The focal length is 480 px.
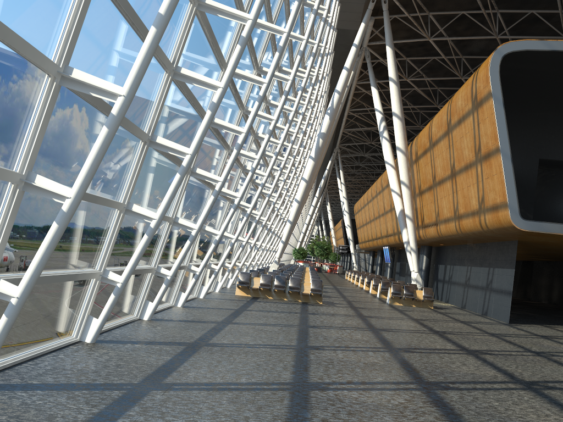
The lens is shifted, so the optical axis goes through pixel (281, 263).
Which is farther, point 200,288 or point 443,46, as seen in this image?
point 443,46

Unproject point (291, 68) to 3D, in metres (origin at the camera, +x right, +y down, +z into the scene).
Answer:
(0.38, -7.29, 18.08)

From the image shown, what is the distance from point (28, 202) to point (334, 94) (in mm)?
20696

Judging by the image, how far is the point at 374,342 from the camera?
34.1 feet

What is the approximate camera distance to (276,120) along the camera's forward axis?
12.7m

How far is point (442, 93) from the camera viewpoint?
43.0 m

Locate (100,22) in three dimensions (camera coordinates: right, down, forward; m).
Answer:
(-1.97, -2.63, 5.28)

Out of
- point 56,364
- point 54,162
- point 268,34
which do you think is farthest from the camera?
point 268,34

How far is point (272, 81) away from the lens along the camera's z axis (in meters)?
15.5

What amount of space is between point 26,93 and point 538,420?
6615 mm

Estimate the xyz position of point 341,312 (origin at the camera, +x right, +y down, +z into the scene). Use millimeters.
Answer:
(1929, 1581, 15528)

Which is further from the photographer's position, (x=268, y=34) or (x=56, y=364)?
(x=268, y=34)

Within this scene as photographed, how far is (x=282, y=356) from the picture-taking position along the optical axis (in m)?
7.96

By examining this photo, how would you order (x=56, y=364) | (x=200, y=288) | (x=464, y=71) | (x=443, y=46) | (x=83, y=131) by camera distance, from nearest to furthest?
(x=83, y=131) < (x=56, y=364) < (x=200, y=288) < (x=443, y=46) < (x=464, y=71)

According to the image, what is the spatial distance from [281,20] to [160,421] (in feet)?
41.0

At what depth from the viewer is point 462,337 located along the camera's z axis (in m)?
12.6

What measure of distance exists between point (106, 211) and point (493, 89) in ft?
38.8

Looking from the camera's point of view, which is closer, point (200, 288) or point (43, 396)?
point (43, 396)

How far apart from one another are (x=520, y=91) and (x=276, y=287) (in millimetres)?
11170

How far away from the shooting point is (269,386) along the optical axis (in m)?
6.14

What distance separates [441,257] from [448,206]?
8.39m

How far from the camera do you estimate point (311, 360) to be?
793cm

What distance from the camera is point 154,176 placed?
8456 mm
